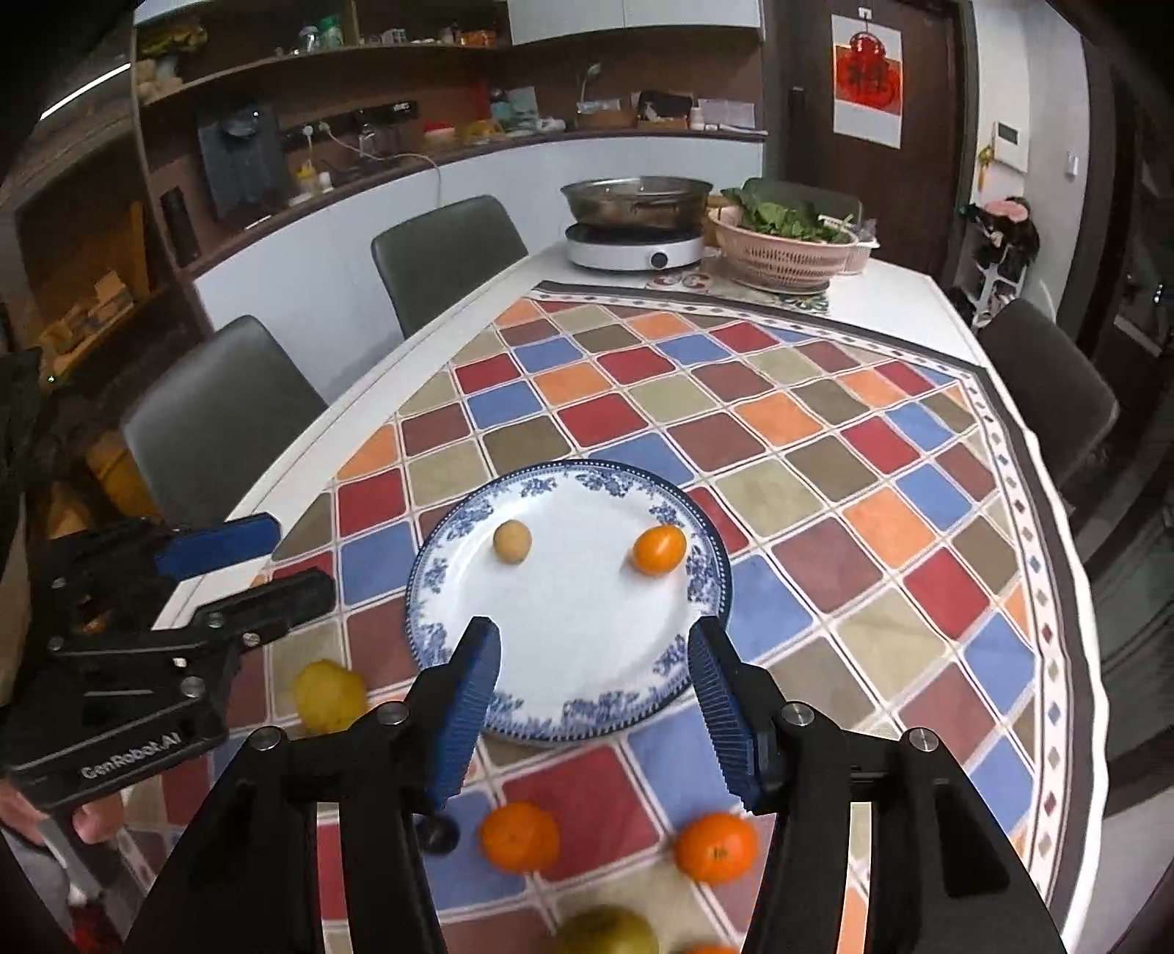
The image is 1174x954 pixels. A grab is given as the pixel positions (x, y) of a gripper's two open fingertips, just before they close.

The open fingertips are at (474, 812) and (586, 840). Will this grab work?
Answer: Yes

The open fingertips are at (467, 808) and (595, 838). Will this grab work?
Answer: Yes

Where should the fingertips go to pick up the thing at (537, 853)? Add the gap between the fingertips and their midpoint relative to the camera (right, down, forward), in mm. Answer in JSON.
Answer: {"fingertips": [[523, 787], [529, 889]], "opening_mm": 60, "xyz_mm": [-35, 173, 187]}

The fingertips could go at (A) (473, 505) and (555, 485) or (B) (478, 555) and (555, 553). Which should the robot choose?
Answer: B

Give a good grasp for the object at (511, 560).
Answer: [[485, 561], [547, 539]]

